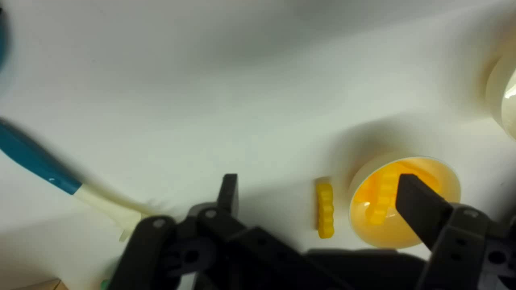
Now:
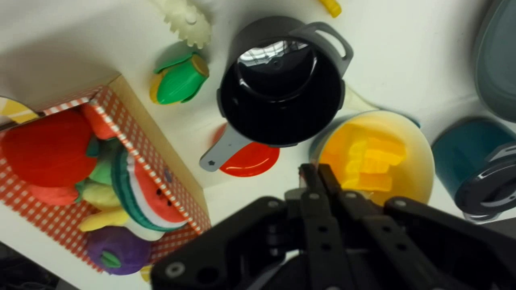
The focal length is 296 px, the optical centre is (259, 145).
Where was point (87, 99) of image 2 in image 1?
out of view
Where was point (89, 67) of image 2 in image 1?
[17, 274]
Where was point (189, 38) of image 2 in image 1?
hidden
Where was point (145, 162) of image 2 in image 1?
out of view
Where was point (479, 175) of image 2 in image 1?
out of view
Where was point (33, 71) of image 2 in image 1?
out of view
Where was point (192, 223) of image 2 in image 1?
out of view
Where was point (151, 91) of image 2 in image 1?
out of view
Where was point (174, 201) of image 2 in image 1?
out of view
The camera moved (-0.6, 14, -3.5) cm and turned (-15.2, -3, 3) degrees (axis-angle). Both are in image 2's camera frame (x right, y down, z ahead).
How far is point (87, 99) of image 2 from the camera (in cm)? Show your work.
Match in image 1: out of view, so can't triangulate
Estimated depth ≈ 25.4 cm
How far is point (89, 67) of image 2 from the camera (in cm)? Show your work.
Match in image 1: (17, 274)
Lens distortion: small
With the camera's turn undone = (17, 274) rotated by (15.2, 3, -3) degrees = (63, 196)
Parallax in y = 196 − 67 = 129 px
Pixels from centre = 196 − 145 = 51 px
Depth = (focal length × move down − pixels from centre × move ahead) / parallax = (296 × 14 − 51 × (-3.5)) / 129 = (4144 − (-178.5)) / 129 = 4322.5 / 129 = 33.5 cm
